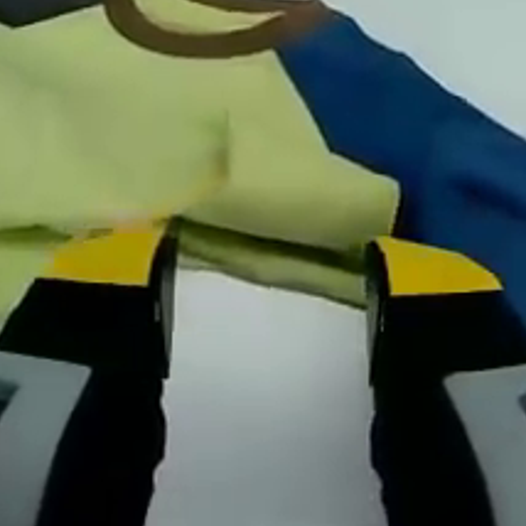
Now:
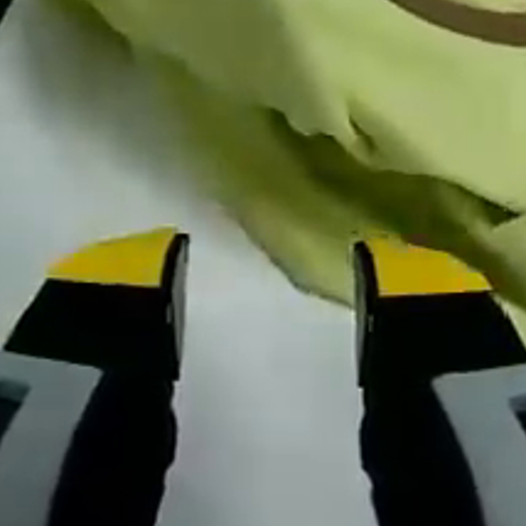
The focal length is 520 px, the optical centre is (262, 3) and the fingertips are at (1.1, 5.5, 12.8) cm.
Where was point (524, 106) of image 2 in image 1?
[252, 103]
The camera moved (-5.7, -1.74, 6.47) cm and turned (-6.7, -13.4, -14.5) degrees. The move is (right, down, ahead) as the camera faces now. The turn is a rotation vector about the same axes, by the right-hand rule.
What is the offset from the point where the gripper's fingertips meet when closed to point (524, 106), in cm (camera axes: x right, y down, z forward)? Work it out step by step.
In image 1: (252, 103)
Lens distortion: too large to triangulate
Depth by eye ≈ 18.0 cm
Right of the camera ≈ 10.1 cm
Down from the camera ≈ 4.0 cm
Offset = (right, down, depth) − fingertips = (10.1, 4.0, 18.0) − (1.1, 5.5, 12.8) = (9.0, -1.5, 5.2) cm
Would the fingertips close on that exact spot? no
